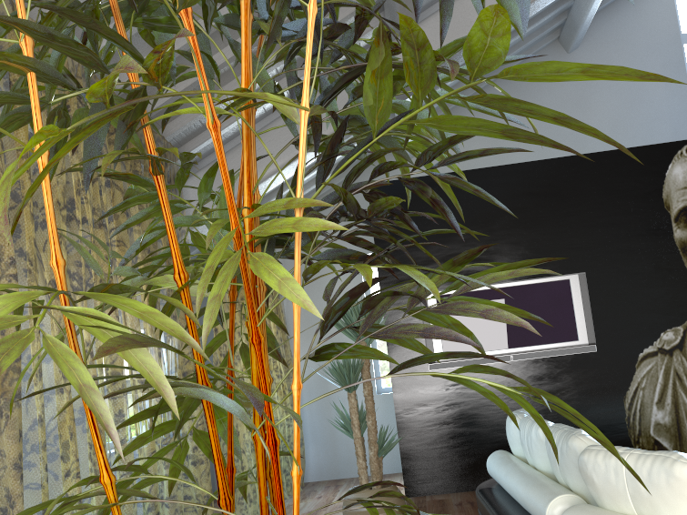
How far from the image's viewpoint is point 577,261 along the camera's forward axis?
6.58m

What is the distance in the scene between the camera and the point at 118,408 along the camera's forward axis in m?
10.9

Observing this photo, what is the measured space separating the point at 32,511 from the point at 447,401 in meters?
5.69

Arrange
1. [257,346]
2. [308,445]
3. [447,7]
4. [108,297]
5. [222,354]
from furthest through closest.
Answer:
[222,354] > [308,445] > [447,7] > [257,346] > [108,297]

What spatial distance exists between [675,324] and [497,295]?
1418mm

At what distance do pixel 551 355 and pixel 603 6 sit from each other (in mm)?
4068

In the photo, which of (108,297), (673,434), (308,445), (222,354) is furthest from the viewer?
(222,354)

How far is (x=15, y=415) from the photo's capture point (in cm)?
921

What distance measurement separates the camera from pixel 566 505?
2119 millimetres

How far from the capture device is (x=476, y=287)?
3.30 feet

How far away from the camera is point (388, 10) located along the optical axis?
5.21m

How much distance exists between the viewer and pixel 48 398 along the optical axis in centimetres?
691

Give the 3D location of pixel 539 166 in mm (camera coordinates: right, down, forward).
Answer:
(1613, -752, 6709)

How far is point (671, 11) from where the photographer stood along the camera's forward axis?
849 centimetres

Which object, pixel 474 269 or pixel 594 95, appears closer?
pixel 474 269

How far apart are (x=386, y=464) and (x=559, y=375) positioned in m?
2.40

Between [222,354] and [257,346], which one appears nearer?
[257,346]

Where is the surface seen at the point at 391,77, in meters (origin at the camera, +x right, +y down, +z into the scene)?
(0.04, -0.16, 0.73)

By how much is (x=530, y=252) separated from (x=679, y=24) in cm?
366

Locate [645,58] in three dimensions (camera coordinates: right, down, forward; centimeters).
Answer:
(311, -205, 844)

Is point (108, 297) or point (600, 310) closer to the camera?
point (108, 297)

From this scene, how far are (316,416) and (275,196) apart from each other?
2.33 metres

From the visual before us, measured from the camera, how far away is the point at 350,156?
3.64ft
